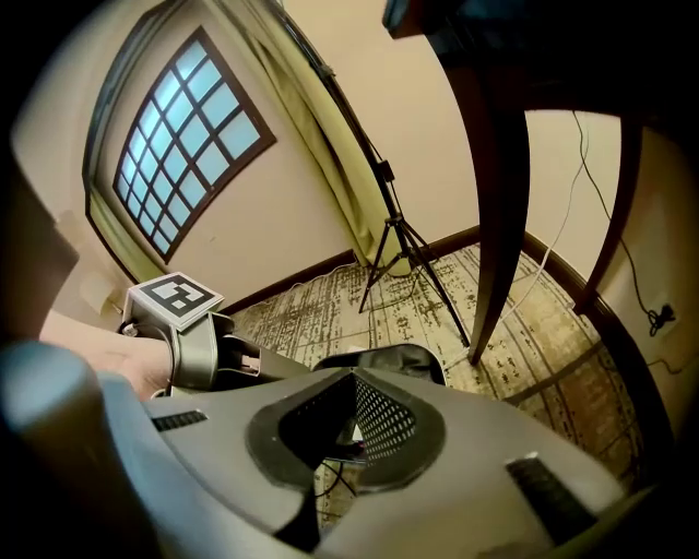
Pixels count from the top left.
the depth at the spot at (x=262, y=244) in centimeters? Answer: 111.1
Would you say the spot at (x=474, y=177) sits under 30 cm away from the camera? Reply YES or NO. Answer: NO.
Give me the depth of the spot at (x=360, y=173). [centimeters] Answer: 56.3
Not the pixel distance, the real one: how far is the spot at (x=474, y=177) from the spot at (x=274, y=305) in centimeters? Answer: 156.9
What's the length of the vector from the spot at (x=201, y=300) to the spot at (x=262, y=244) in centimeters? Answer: 117.1
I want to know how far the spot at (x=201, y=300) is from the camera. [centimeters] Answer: 10.9
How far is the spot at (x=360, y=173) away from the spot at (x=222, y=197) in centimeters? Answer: 97.3
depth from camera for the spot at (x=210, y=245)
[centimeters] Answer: 109.7
